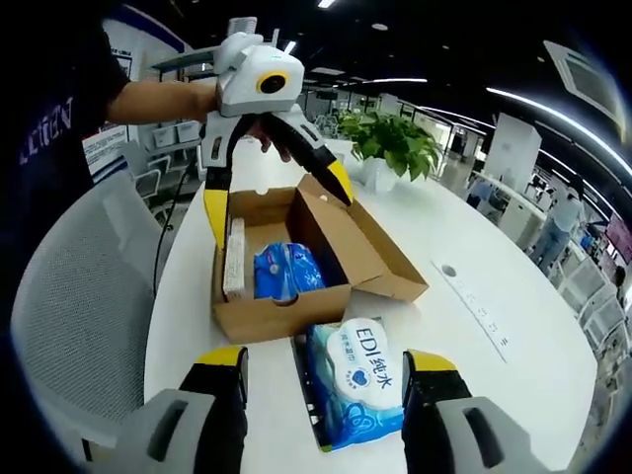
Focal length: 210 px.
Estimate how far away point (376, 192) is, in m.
0.730
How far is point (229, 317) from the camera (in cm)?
20.0
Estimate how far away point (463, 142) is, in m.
4.500
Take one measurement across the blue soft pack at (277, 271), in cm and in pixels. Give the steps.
Actual size ≈ 9.9 cm
Endpoints: (255, 272), (319, 270)
Size in pixels = √((319 − 255)² + (272 − 270)²) = 64 px
